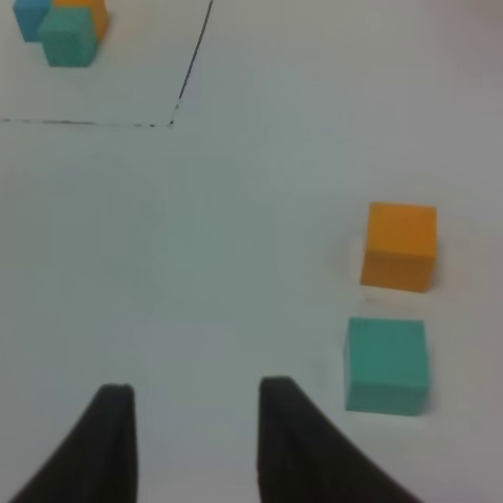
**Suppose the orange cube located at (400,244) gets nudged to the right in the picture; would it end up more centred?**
No.

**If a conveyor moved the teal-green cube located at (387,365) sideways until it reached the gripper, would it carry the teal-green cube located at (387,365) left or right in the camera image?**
Left.

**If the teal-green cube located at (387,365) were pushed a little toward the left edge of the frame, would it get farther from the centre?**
No.

